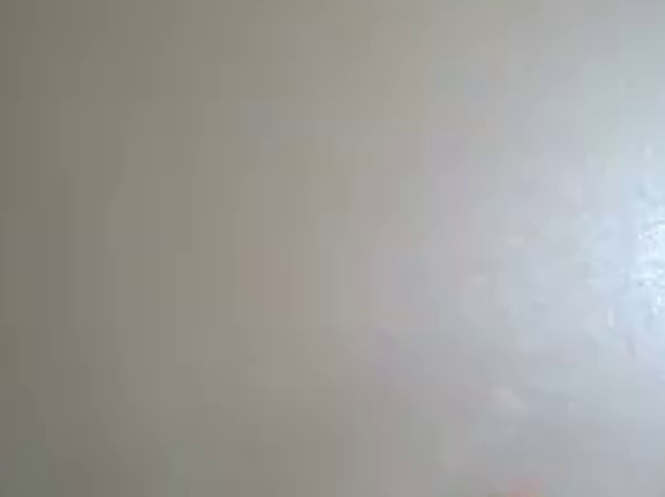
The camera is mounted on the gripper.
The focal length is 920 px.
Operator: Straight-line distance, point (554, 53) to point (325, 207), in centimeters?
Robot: about 7.3 cm
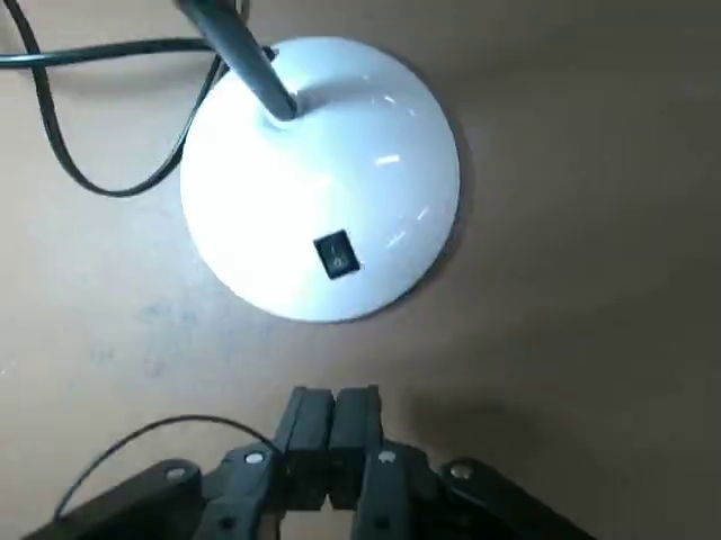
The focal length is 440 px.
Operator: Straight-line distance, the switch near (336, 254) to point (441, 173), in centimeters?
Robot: about 6.3 cm
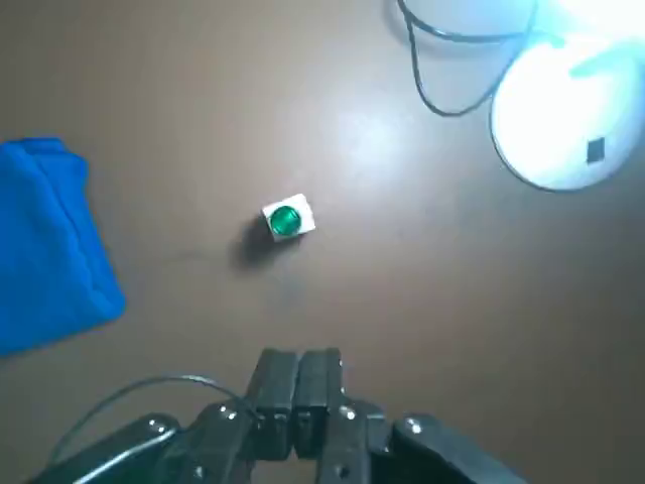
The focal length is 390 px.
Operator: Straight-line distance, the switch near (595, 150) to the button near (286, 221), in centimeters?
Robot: about 28.5 cm
